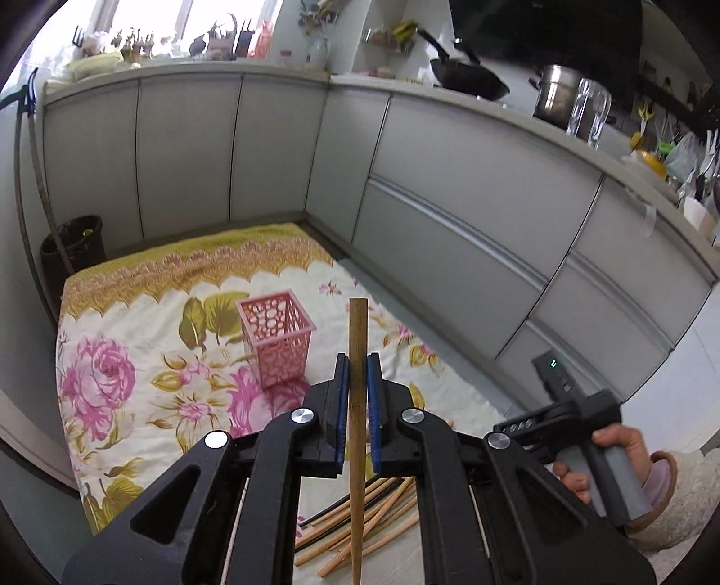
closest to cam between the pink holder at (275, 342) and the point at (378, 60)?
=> the pink holder at (275, 342)
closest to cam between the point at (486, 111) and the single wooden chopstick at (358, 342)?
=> the single wooden chopstick at (358, 342)
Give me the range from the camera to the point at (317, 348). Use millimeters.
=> 422 millimeters
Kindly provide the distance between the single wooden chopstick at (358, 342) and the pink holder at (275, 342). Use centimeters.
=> 19.4 centimeters
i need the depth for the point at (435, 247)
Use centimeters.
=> 86.6 centimeters
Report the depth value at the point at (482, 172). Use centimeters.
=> 66.7 centimeters
